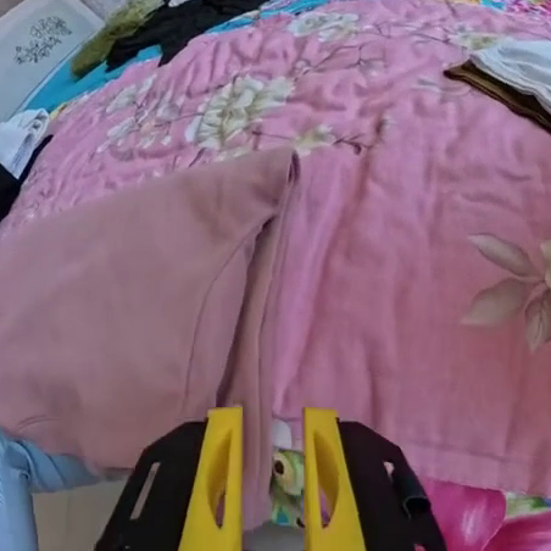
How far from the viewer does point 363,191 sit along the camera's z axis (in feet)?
0.88

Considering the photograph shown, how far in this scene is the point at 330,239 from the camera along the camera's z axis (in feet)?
0.85

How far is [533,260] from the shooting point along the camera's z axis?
0.665ft

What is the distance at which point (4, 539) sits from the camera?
251 millimetres

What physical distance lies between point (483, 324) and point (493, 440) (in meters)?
0.07

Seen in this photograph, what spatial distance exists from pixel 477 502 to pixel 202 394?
192 millimetres

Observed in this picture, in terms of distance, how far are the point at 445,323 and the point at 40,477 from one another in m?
0.60

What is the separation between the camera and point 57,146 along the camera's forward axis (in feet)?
2.16

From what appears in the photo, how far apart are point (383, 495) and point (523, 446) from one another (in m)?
0.15

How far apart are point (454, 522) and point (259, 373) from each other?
6.19 inches

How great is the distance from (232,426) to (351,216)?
0.661ft

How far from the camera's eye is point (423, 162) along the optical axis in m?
0.27

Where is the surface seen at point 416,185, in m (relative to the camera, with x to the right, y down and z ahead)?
(0.105, -0.075, 0.259)

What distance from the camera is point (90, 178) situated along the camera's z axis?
0.50 meters

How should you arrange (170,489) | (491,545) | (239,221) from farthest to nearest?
(239,221), (491,545), (170,489)

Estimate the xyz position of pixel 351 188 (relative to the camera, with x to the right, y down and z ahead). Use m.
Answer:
(0.060, -0.073, 0.280)

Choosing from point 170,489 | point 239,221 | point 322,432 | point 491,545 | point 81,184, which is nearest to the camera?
point 170,489

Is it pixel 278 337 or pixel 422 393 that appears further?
pixel 278 337

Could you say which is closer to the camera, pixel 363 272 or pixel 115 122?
pixel 363 272

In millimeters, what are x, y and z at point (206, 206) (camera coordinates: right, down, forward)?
(-52, -55, 270)

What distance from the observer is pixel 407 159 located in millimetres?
276

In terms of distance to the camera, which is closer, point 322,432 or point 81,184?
point 322,432

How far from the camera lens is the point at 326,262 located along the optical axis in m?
0.25
